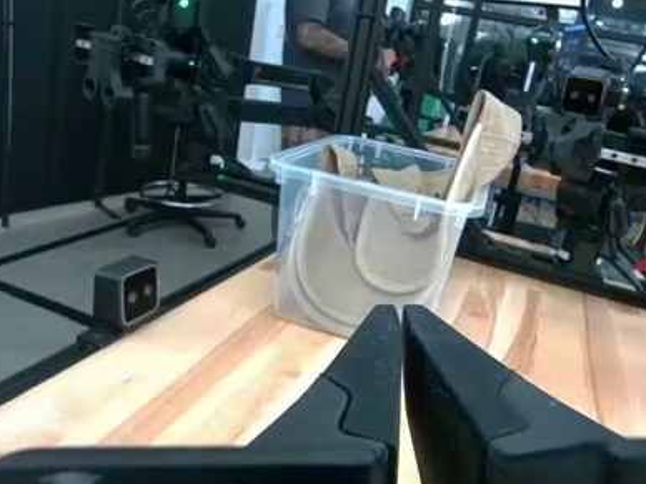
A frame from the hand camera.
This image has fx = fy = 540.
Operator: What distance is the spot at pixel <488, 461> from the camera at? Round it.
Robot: 6cm.
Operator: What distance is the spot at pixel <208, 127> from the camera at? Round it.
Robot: 89cm.
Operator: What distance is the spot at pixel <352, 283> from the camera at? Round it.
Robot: 48cm.
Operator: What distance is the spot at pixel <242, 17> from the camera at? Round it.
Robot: 368cm.
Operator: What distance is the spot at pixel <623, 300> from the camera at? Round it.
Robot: 71cm.
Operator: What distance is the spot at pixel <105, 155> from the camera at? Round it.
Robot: 333cm.
